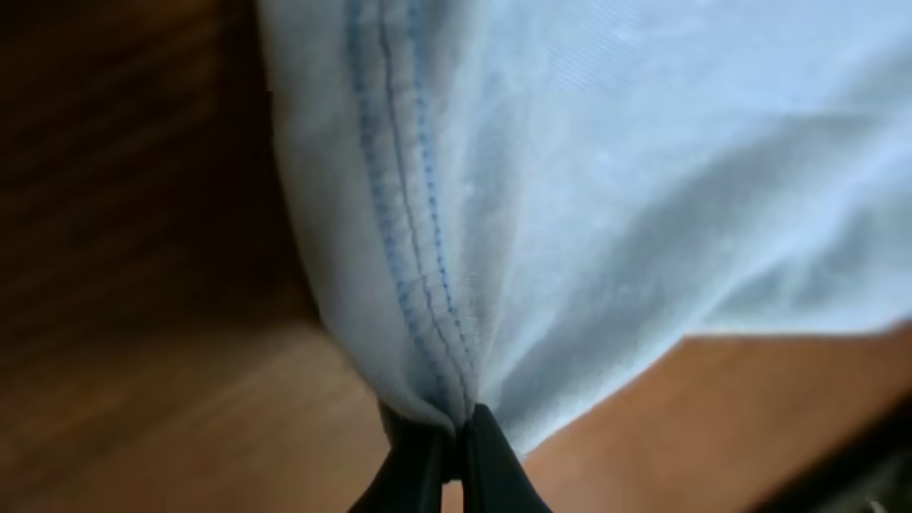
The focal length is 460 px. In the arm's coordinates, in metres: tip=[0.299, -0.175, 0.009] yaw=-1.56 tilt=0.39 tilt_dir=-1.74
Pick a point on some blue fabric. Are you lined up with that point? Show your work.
Blue fabric: at (599, 170)
Spot straight below the gripper: (433, 381)
Error right in the picture ≈ 0.044 m
Error up in the picture ≈ 0.042 m
Picture right, in the arm's axes = (cos(yaw), sin(yaw)) = (cos(-1.56), sin(-1.56)) = (0.011, -1.000)
Picture up, in the arm's axes = (-sin(yaw), cos(yaw)) = (1.000, 0.011)
Move = error right · picture right + error up · picture up = 0.044 · (0.011, -1.000) + 0.042 · (1.000, 0.011) = (0.042, -0.044) m
New position = tip + move = (0.299, -0.175) + (0.042, -0.044) = (0.341, -0.219) m
Length of the move = √(0.042² + (-0.044)²) = 0.061 m
Lined up (within 0.02 m)? 0.061 ≥ 0.02, so no
